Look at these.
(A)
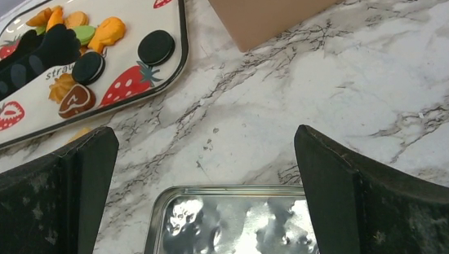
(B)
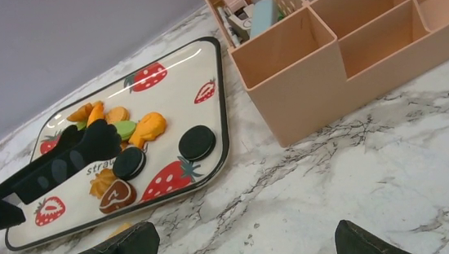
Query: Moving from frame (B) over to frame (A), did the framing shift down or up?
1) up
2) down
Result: 2) down
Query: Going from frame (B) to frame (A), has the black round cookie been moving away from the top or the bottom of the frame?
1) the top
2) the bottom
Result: 2) the bottom
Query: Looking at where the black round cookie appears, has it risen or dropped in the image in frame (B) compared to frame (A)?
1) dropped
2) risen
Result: 1) dropped
